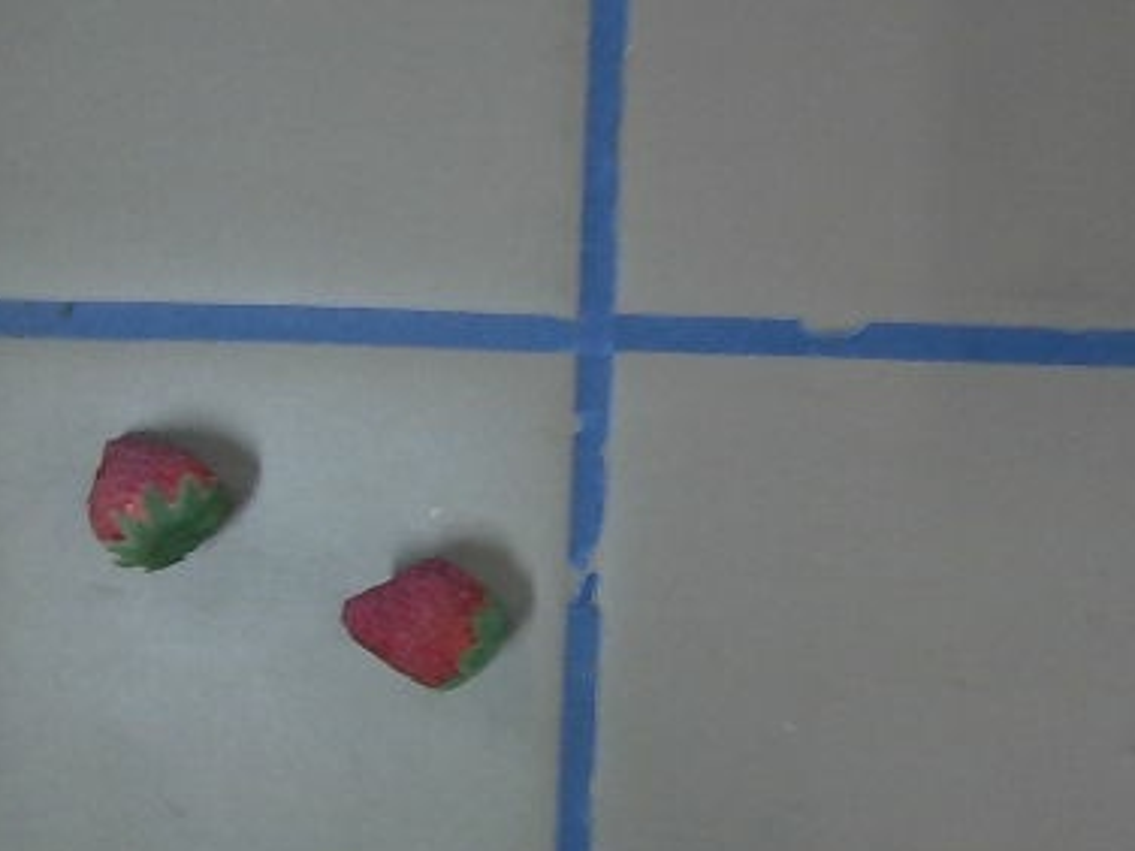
From where the picture was taken, the strawberry at (158, 499) is about 34.6 cm away.
Edge to edge, the strawberry at (158, 499) spans 3.1 cm.
